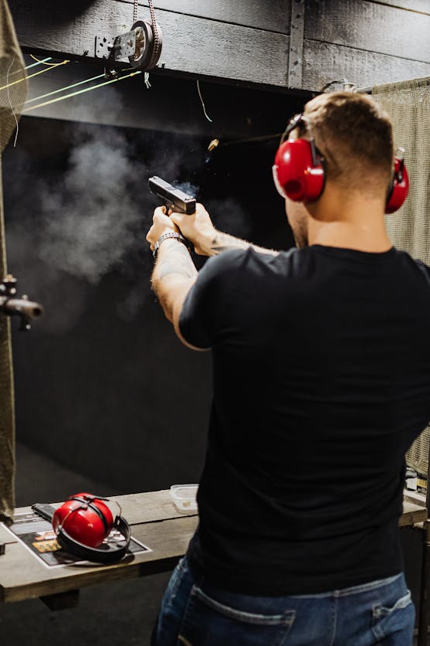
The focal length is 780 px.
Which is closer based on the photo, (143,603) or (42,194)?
(143,603)

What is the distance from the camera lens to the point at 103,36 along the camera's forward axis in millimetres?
2888

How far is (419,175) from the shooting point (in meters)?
3.01

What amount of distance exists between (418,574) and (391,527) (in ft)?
9.98

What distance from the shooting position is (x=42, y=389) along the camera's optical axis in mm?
7302

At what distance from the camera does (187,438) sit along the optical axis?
5.79m

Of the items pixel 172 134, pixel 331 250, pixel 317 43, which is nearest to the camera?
pixel 331 250

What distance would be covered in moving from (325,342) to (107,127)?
445 cm

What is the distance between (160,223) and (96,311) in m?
4.47

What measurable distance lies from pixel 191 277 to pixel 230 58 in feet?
5.71

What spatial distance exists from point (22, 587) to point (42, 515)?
56 centimetres

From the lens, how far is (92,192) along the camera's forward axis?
244 inches

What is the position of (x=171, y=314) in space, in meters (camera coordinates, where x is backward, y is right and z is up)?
(-1.73, -0.10, 0.02)

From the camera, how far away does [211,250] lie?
6.98 ft

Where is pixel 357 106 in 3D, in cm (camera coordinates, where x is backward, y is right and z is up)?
(-156, 29, 44)

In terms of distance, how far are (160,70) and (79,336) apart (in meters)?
4.03

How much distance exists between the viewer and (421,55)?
12.7 ft

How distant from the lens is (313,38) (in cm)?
351

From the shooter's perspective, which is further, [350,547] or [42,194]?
[42,194]

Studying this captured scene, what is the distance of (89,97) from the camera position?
188 inches

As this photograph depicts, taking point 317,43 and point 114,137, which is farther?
point 114,137

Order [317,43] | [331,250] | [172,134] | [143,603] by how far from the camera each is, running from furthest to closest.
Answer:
1. [172,134]
2. [143,603]
3. [317,43]
4. [331,250]

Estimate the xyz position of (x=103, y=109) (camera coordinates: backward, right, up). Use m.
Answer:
(-4.72, -0.69, 1.32)
